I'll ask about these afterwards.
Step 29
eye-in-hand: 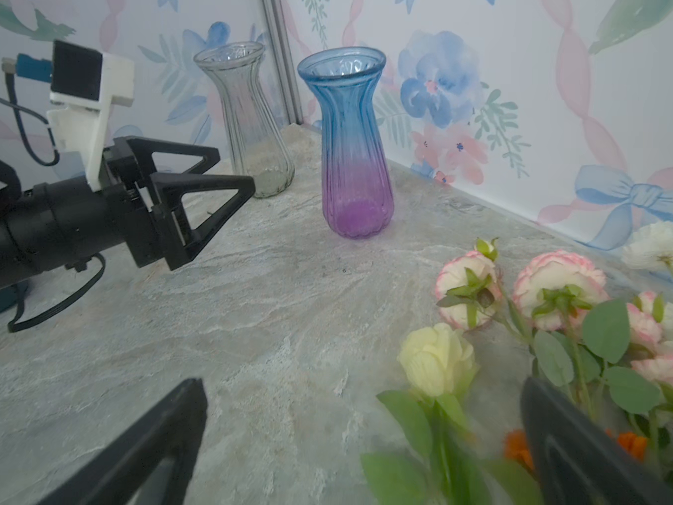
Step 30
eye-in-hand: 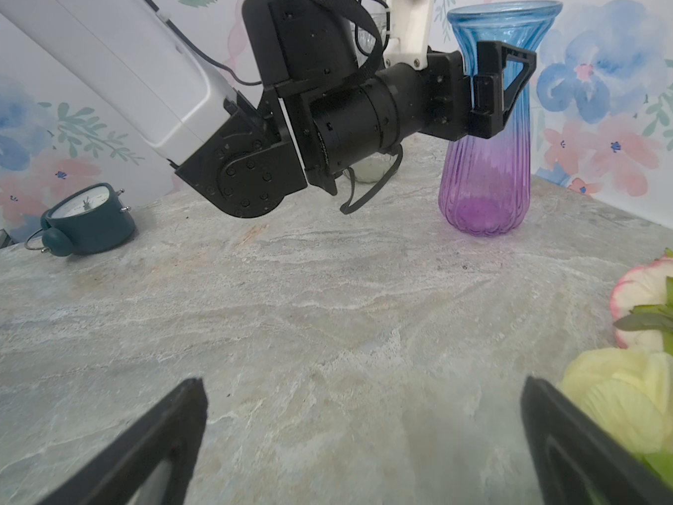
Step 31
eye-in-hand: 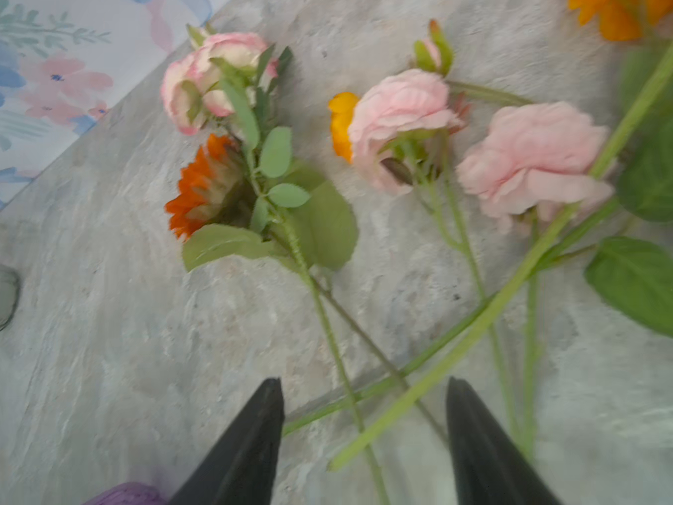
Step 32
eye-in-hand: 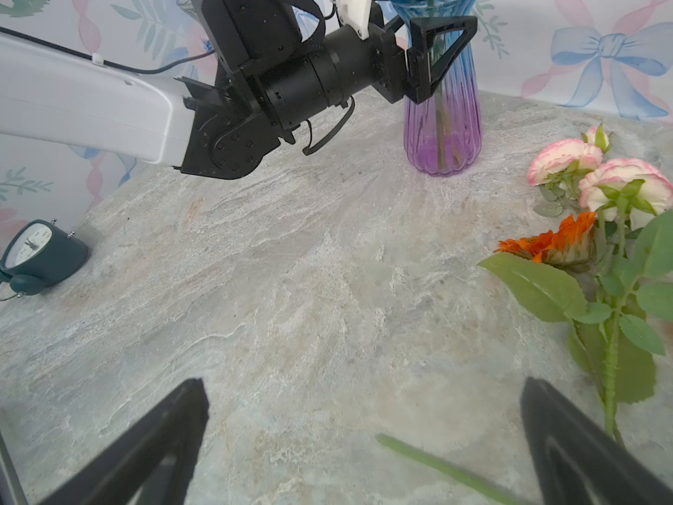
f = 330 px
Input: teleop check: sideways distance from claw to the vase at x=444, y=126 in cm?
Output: 10.5 centimeters right.
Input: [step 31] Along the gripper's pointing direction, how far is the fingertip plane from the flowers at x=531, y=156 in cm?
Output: 9.8 centimeters forward.
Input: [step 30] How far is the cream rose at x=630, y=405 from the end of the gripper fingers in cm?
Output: 19.6 centimeters from the fingertips.
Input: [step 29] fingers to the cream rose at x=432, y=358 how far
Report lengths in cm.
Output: Roughly 22.3 centimeters.
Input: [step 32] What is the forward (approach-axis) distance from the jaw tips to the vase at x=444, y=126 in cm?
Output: Estimated 34.8 centimeters.
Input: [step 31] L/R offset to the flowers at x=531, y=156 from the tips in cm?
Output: Best guess: 8.7 centimeters right.
